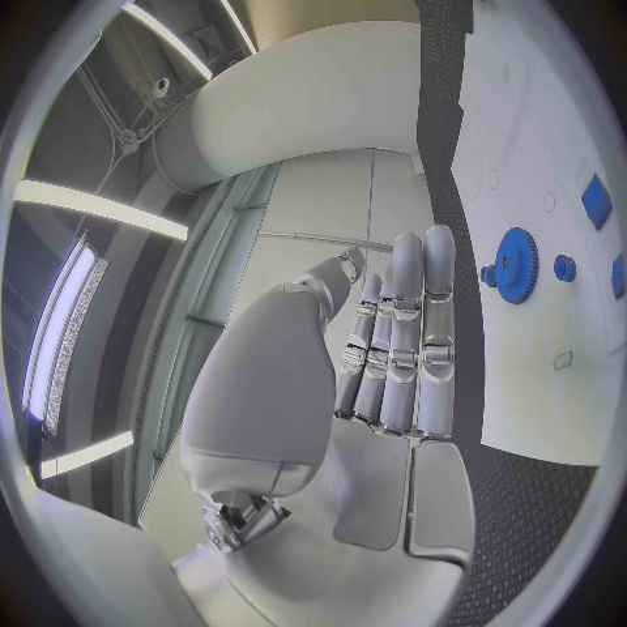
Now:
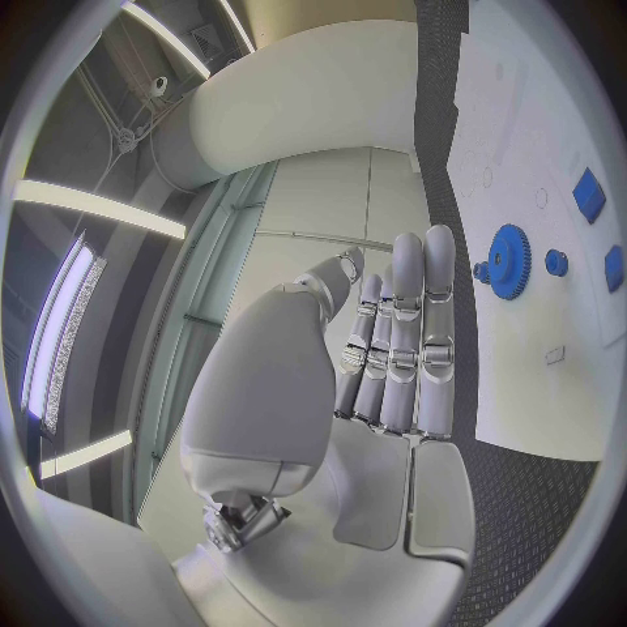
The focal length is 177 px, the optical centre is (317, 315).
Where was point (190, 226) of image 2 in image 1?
[192, 227]
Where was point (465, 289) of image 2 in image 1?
[471, 292]
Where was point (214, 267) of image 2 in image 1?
[217, 268]
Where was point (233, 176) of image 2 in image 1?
[235, 178]
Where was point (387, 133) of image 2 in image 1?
[389, 134]
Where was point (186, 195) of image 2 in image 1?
[188, 196]
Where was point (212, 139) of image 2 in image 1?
[214, 140]
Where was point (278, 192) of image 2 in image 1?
[281, 193]
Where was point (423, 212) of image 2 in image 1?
[427, 213]
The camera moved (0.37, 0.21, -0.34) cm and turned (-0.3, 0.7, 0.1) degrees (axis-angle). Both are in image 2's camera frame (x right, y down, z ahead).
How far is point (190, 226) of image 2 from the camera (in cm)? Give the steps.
In image 1: (192, 227)
Lens distortion: too large to triangulate
Estimated depth: about 139.1 cm
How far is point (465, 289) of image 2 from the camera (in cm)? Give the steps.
In image 1: (471, 292)
Lens distortion: too large to triangulate
Estimated depth: about 20.2 cm
